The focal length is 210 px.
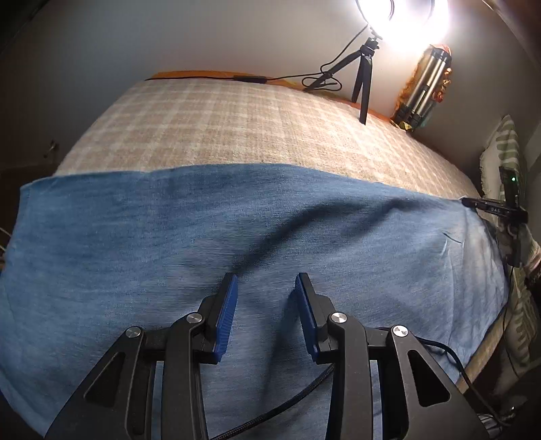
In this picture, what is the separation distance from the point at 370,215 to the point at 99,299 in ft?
0.712

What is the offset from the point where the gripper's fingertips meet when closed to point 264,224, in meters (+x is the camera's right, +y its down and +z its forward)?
(-0.002, -0.034, 0.010)

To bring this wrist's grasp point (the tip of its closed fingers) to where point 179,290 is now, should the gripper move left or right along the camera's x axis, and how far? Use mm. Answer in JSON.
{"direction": "left", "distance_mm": 50}

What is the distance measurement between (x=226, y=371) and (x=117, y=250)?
0.102m

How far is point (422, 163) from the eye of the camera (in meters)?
0.343

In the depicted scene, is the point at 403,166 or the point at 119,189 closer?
the point at 119,189

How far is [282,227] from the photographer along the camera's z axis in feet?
0.470

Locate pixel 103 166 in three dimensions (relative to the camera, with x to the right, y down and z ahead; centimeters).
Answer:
(-17.2, -6.1, 16.2)

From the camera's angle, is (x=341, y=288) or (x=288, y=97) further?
(x=288, y=97)

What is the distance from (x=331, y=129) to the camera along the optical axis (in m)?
0.279

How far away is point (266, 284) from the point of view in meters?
0.122

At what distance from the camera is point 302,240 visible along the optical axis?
5.62 inches

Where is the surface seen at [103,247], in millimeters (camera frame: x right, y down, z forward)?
(-113, 16, 110)

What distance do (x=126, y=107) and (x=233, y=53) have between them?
26.0 centimetres

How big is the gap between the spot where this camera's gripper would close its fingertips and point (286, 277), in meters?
0.013

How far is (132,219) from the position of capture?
0.419ft

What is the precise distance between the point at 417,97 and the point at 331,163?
435 mm

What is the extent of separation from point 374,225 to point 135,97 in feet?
1.290

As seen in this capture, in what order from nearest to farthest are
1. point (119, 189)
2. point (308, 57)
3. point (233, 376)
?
1. point (233, 376)
2. point (119, 189)
3. point (308, 57)

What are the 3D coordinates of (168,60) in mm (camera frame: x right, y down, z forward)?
(-224, -372, 322)

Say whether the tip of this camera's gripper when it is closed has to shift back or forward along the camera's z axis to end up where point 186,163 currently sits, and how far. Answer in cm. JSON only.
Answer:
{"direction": "forward", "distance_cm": 4.5}

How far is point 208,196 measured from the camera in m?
0.150

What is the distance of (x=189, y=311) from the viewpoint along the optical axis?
10.2 centimetres

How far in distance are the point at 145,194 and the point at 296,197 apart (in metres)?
0.118

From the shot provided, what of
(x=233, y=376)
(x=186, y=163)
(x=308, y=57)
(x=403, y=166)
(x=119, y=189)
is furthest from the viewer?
(x=308, y=57)

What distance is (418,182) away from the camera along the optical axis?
0.888 feet
